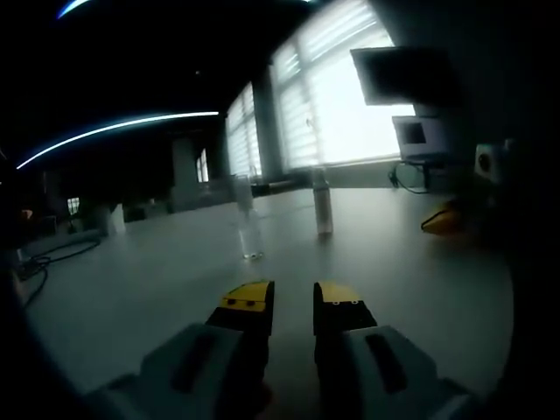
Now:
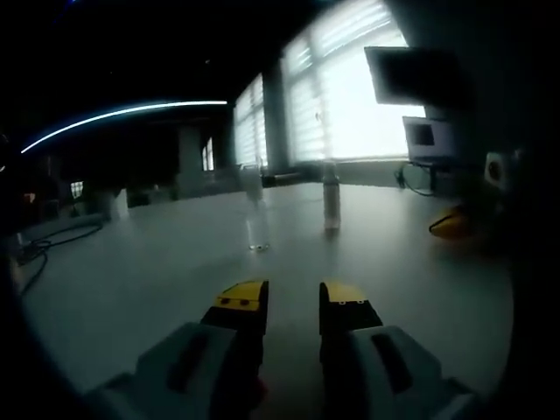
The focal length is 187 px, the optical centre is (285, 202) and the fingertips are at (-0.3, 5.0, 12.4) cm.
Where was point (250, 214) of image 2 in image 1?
[241, 224]
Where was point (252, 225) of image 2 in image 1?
[245, 235]
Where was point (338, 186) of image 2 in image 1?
[328, 191]
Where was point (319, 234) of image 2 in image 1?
[313, 240]
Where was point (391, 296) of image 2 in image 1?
[387, 299]
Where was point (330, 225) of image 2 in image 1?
[323, 230]
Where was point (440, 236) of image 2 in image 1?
[433, 233]
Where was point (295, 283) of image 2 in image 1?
[289, 289]
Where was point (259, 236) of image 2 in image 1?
[252, 245]
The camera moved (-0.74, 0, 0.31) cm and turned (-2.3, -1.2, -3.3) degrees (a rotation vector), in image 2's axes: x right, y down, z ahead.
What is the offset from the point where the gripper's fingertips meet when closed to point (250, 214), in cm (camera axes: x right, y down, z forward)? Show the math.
In image 1: (241, 224)
Lens distortion: small
Corrected for the turn = (241, 224) rotated by (2.3, 1.2, 3.3) degrees = (244, 214)
Shift in x = 244 - 250 = -6 px, too small to triangulate
Depth by eye ≈ 26.2 cm
Right of the camera ≈ -5.0 cm
Down from the camera ≈ 1.8 cm
From the fingertips = (right, down, depth) - fingertips = (-5.0, 1.8, 26.2) - (-0.3, 5.0, 12.4) = (-4.7, -3.2, 13.8) cm
Between the fingers? no
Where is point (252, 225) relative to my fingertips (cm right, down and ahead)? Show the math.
In image 1: (245, 235)
Lens distortion: small
Corrected for the turn = (245, 235) rotated by (2.3, 1.2, 3.3) degrees = (248, 225)
Shift in x = 248 - 252 = -4 px, too small to triangulate
Depth by eye ≈ 26.2 cm
Right of the camera = (x - centre x) × depth / focal length = (252 - 285) × 26.2 / 187 = -4.6 cm
Down from the camera = (y - centre y) × depth / focal length = (225 - 202) × 26.2 / 187 = 3.2 cm
From the fingertips = (right, down, depth) - fingertips = (-4.6, 3.2, 26.2) - (-0.3, 5.0, 12.4) = (-4.3, -1.8, 13.8) cm
Between the fingers? no
